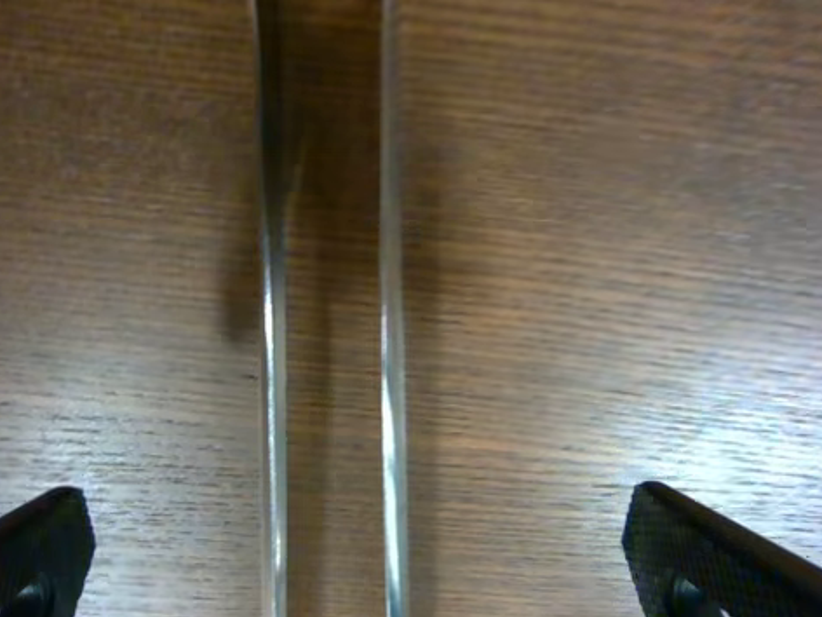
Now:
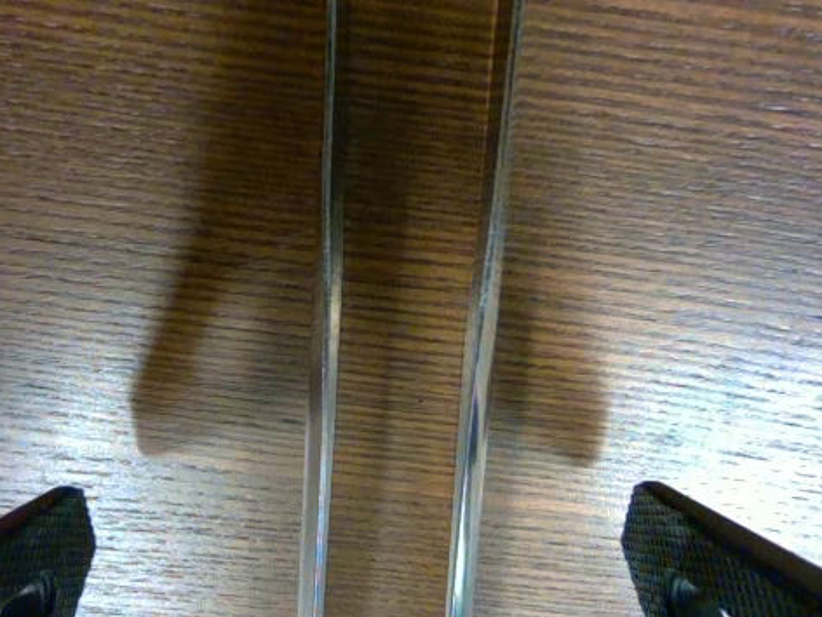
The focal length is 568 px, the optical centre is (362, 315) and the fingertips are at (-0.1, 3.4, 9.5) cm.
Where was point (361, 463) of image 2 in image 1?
[310, 412]
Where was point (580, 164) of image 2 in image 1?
[460, 158]
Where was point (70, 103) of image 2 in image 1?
[67, 123]
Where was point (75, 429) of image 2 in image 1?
[71, 391]
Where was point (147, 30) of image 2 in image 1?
[126, 65]
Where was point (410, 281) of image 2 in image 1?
[340, 255]
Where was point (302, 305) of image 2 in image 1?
[252, 278]
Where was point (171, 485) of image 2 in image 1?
[152, 438]
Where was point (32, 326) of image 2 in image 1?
[36, 303]
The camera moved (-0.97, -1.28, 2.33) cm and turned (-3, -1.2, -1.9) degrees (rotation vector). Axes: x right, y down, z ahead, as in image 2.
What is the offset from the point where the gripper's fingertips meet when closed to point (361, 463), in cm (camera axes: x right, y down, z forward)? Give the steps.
Match in image 1: (310, 412)
Lens distortion: small
With the camera's turn undone = (310, 412) rotated by (3, 1.2, 1.9) degrees = (320, 380)
Shift in y = 380 − 463 = -83 px
Pixels from centre = 380 − 315 = 65 px
Depth = (focal length × move down − pixels from centre × move ahead) ÷ shift = (568 × (-1.28) − 65 × 2.33) ÷ (-83) = (-727.04 − 151.45) ÷ (-83) = -878.49 ÷ (-83) = 10.6 cm
Right of the camera = (x − centre x) × depth ÷ focal length = (361 − 362) × 10.6 ÷ 568 = 0.0 cm
Down from the camera = (y − centre y) × depth ÷ focal length = (463 − 315) × 10.6 ÷ 568 = 2.8 cm
From the fingertips = (right, down, depth) − fingertips = (0.0, 2.8, 10.6) − (-0.1, 3.4, 9.5) = (0.1, -0.6, 1.1) cm
If I closed now, would that point be between the fingertips? maybe
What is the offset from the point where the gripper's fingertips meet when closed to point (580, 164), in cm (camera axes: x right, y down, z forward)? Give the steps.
Match in image 1: (460, 158)
Lens distortion: small
With the camera's turn undone = (460, 158) rotated by (3, 1.2, 1.9) degrees = (480, 128)
Shift in x = 480 − 580 = -100 px
Pixels from centre = 480 − 362 = 118 px
Depth = (focal length × move right − pixels from centre × move ahead) ÷ shift = (568 × (-0.97) − 118 × 2.33) ÷ (-100) = (-550.96 − 274.94) ÷ (-100) = -825.9 ÷ (-100) = 8.3 cm
Right of the camera = (x − centre x) × depth ÷ focal length = (580 − 362) × 8.3 ÷ 568 = 3.2 cm
Down from the camera = (y − centre y) × depth ÷ focal length = (164 − 315) × 8.3 ÷ 568 = -2.2 cm
From the fingertips = (right, down, depth) − fingertips = (3.2, -2.2, 8.3) − (-0.1, 3.4, 9.5) = (3.3, -5.6, -1.2) cm
If I closed now, would that point be between the fingertips? no
